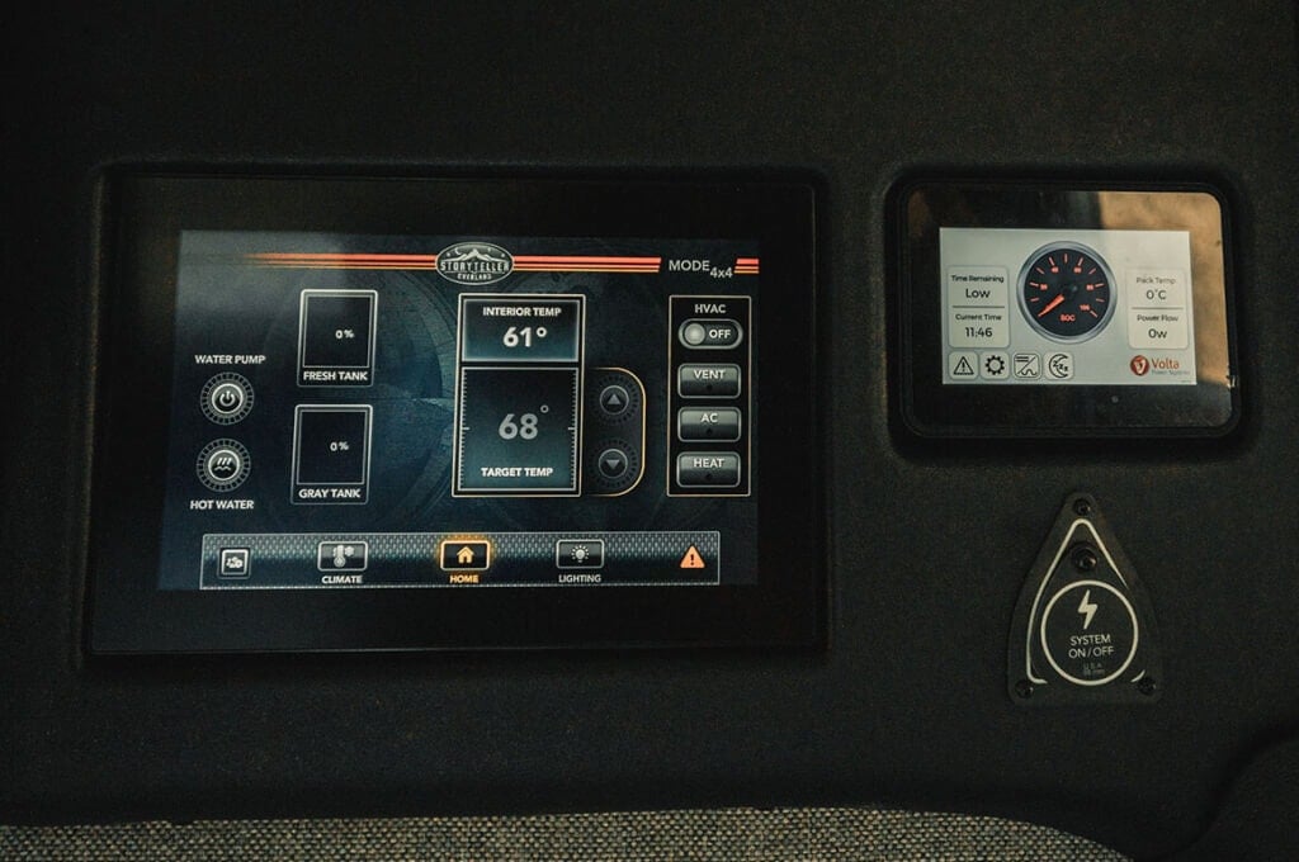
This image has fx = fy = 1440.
How far does the black bezel around screen at (447, 609) extend at its longest (cm)? Maybe 26.6 cm.
Please tell me the depth of the recessed screen housing at (454, 415) as seen from the camera. Use cm. Its depth is about 53.5 cm.
The recessed screen housing at (454, 415): how long (cm)? 26.6 cm.
I'd like to know the width of the off toggle button at (1089, 633). Use cm. Approximately 3.9 cm.
